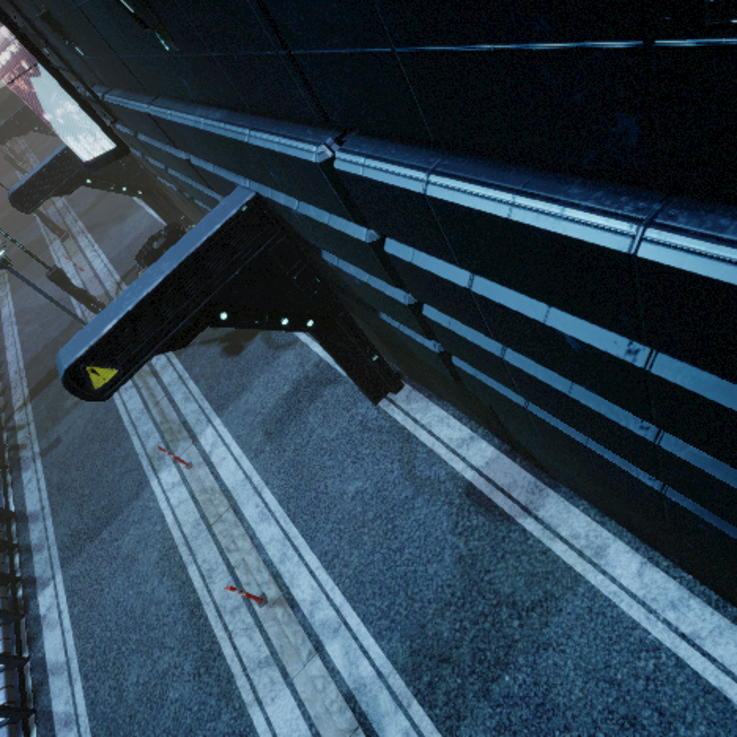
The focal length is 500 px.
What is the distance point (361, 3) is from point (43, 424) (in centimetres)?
1787

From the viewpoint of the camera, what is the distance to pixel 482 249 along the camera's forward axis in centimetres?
331

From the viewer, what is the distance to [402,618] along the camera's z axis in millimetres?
7676

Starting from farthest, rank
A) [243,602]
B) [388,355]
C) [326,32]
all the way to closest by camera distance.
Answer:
[388,355], [243,602], [326,32]

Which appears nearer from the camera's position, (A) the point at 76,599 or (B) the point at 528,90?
(B) the point at 528,90

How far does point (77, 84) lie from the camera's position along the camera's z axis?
47.4 feet

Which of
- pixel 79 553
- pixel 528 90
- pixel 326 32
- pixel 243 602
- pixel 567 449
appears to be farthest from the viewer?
pixel 79 553

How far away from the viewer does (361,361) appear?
9.59 metres

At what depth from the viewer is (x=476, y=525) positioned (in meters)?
7.95

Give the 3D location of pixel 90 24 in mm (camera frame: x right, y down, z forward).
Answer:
(-4203, -5224, 7758)

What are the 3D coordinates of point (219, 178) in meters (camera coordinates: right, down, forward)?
(-2.40, -3.09, 8.25)

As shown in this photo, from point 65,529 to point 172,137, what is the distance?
32.9 ft

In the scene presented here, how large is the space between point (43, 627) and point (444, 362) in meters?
11.1

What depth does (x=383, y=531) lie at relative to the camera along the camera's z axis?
866cm

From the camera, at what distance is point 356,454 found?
9886 millimetres

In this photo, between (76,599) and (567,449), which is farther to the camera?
(76,599)

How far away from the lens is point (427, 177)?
3.29m

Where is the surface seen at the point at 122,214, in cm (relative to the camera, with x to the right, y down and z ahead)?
(-1224, -767, 2544)

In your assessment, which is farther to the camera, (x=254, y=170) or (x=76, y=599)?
(x=76, y=599)

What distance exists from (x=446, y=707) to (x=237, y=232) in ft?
23.1

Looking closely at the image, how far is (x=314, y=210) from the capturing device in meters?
5.79

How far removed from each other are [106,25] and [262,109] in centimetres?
399

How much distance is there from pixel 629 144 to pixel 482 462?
274 inches
